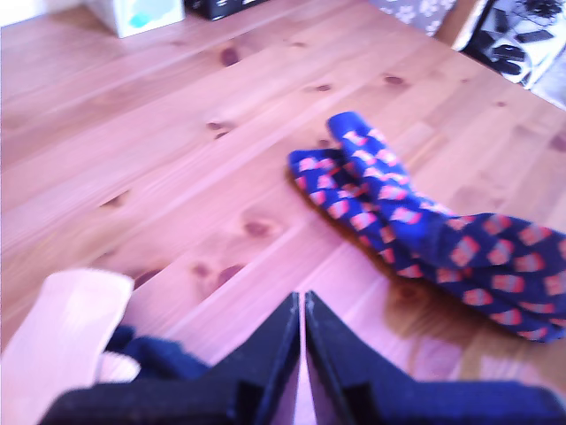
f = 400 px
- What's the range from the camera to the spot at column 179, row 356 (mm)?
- Depth: 278 millimeters.
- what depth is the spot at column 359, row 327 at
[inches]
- The depth is 13.5 inches.
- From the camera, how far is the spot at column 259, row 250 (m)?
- The spot at column 259, row 250 sits about 0.373 meters away.
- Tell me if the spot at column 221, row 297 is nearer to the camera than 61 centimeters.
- Yes
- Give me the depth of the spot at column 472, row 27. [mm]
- That's 701 millimeters.
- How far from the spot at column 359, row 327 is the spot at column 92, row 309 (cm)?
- 21.0 centimeters or so.
